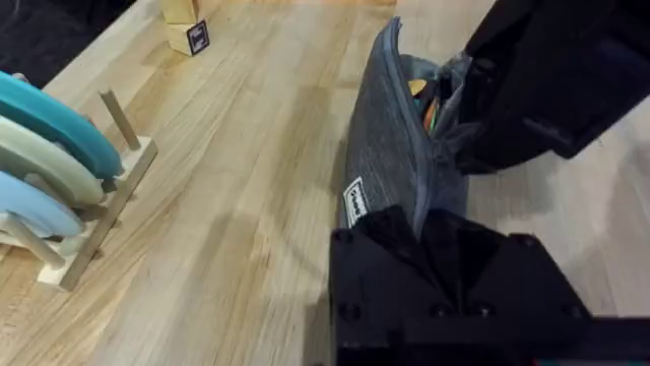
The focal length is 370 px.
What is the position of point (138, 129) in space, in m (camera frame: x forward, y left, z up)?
(0.327, 0.162, 0.051)

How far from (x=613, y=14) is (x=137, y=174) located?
0.297 metres

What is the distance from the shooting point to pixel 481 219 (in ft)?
0.943

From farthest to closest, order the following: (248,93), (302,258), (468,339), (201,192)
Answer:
1. (248,93)
2. (201,192)
3. (302,258)
4. (468,339)

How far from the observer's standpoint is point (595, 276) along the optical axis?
263 mm

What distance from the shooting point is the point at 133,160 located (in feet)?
0.938

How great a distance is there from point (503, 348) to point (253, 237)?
195 millimetres

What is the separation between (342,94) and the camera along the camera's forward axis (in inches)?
14.59

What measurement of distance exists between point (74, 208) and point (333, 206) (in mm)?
178

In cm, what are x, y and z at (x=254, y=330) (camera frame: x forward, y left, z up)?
(22.9, 4.2, -8.9)

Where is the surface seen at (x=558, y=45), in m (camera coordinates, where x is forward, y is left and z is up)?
(0.137, -0.087, 0.052)

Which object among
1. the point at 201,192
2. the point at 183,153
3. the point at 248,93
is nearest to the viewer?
the point at 201,192

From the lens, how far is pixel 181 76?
374 mm

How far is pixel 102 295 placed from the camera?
0.780ft

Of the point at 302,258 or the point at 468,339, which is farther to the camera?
the point at 302,258

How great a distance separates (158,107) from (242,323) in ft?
0.727

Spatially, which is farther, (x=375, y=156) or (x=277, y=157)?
(x=277, y=157)

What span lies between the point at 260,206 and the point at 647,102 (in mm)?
416

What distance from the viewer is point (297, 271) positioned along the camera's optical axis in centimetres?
25.4

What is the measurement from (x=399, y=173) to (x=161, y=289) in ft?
0.557

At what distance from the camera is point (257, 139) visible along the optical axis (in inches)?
12.89

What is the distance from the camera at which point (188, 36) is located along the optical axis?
37.9 cm

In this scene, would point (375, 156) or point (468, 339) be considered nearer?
point (468, 339)
